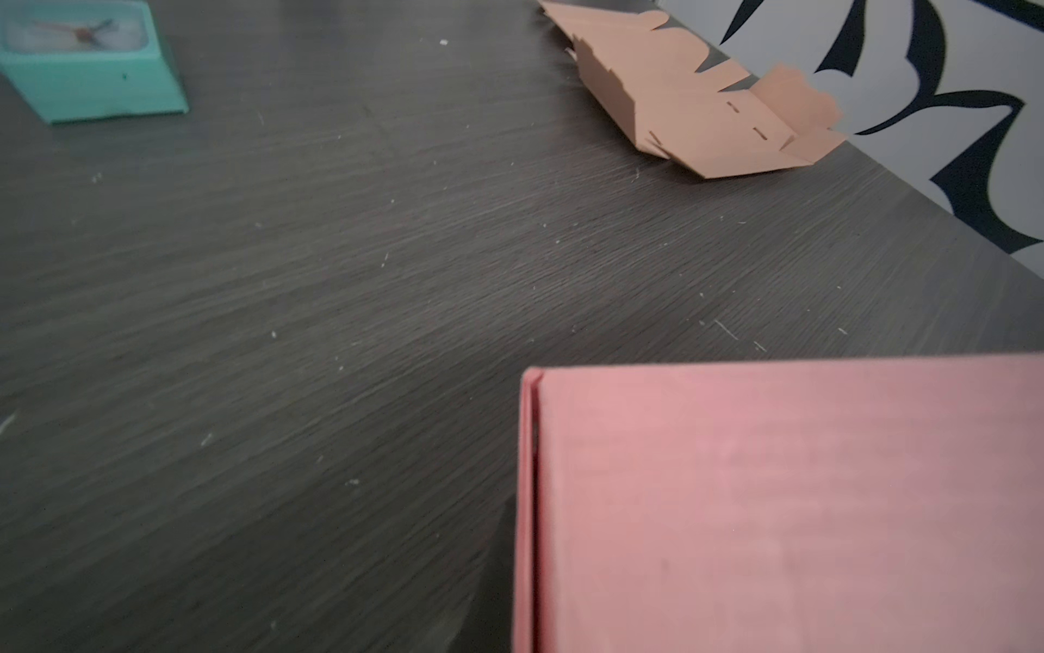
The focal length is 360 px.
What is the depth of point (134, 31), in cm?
19.8
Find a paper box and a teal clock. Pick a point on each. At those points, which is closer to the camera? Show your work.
Paper box: at (759, 130), depth ≈ 38.2 cm
Teal clock: at (125, 69), depth ≈ 18.6 cm
Comparison: 18.6 < 38.2
Answer: teal clock
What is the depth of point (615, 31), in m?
0.435
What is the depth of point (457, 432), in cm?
15.2
